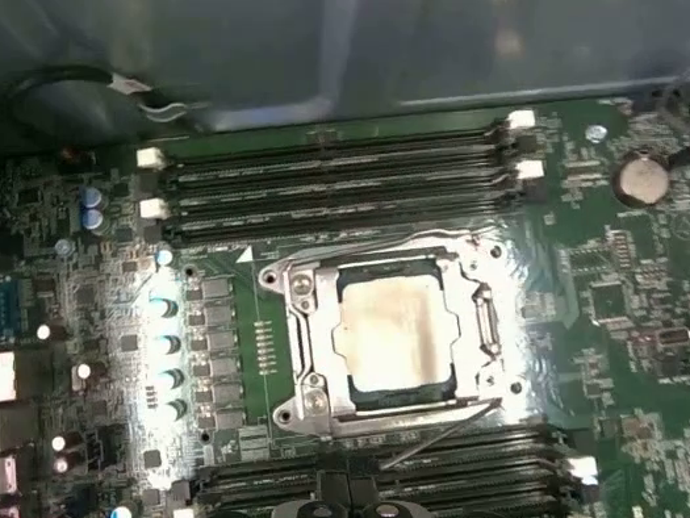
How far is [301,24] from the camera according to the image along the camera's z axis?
0.523 feet

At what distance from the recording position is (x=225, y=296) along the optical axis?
20.9 centimetres

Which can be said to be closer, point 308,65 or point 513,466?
point 308,65

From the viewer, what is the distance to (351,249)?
0.216 meters

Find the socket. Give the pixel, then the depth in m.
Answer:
(304, 349), 0.207 m

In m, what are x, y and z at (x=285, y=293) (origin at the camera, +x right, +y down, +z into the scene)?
(-0.024, 0.014, 0.210)

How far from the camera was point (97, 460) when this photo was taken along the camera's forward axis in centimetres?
18.8

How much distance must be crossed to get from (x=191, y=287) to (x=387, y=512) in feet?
0.418

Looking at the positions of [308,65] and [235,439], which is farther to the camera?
[235,439]

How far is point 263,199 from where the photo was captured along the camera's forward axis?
0.215m

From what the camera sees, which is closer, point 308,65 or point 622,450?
point 308,65

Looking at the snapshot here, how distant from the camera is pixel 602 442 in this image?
21.7 cm

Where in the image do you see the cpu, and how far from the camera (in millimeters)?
(396, 331), 207 millimeters

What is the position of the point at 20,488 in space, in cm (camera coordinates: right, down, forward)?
(-12.0, 8.5, 18.1)

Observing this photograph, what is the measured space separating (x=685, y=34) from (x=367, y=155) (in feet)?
0.402

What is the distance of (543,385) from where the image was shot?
0.217 metres

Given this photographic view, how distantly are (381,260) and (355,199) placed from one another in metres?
0.028

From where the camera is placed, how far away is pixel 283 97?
207 mm
